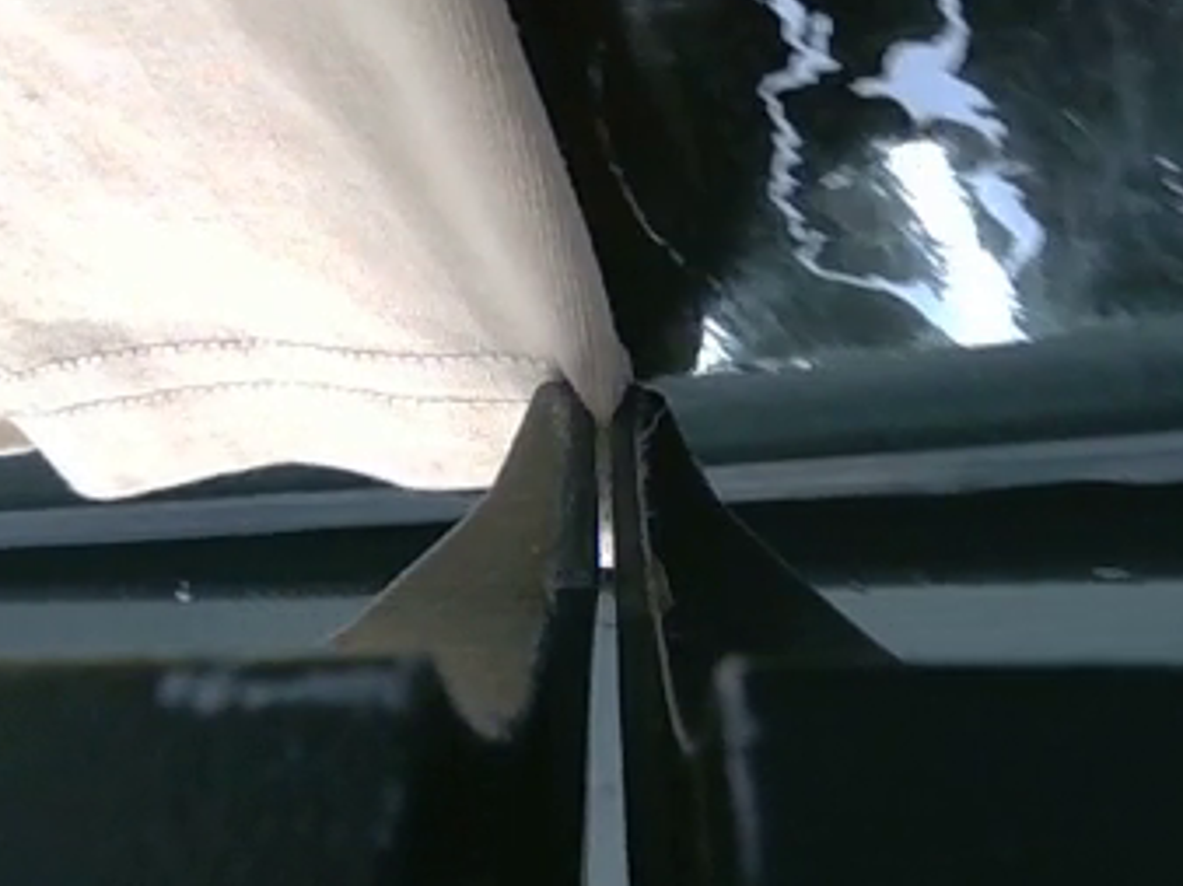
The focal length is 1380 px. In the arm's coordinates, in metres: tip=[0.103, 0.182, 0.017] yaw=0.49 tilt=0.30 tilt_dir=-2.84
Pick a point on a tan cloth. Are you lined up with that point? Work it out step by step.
Tan cloth: at (5, 57)
Where the gripper would land: (634, 350)
Offset right in the image ≈ -0.064 m
Offset up in the image ≈ 0.035 m
Image right, in the arm's axes = (cos(yaw), sin(yaw)) = (cos(0.49), sin(0.49)) = (0.882, 0.471)
Image up, in the arm's axes = (-sin(yaw), cos(yaw)) = (-0.471, 0.882)
Move = offset right * image right + offset up * image up = -0.064 * (0.882, 0.471) + 0.035 * (-0.471, 0.882) = (-0.073, 0.001) m
Goal = tip + move = (0.103, 0.182) + (-0.073, 0.001) = (0.030, 0.183) m
Distance to move = sqrt((-0.073)^2 + 0.001^2) = 0.073 m
Lined up (within 0.02 m)? 0.073 >= 0.02, so no
